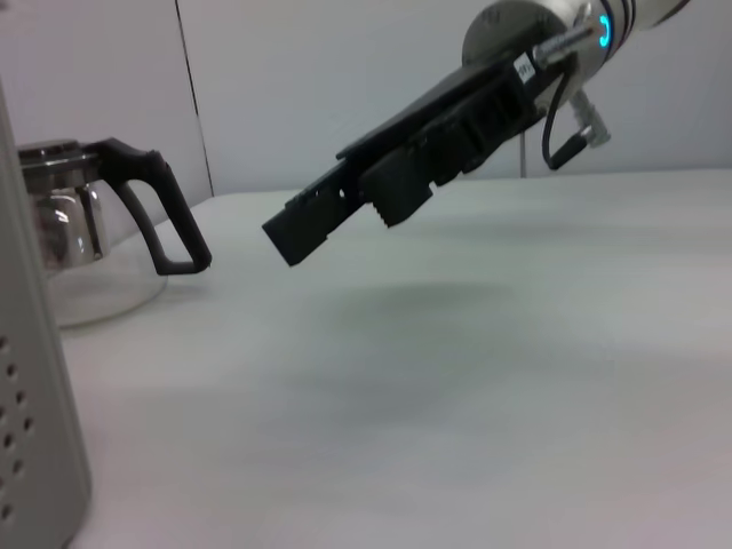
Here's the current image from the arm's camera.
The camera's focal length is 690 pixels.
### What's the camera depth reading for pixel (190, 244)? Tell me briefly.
Around 50 centimetres.

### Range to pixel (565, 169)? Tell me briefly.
Around 78 centimetres.

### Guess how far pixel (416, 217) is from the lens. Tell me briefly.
Roughly 66 centimetres.

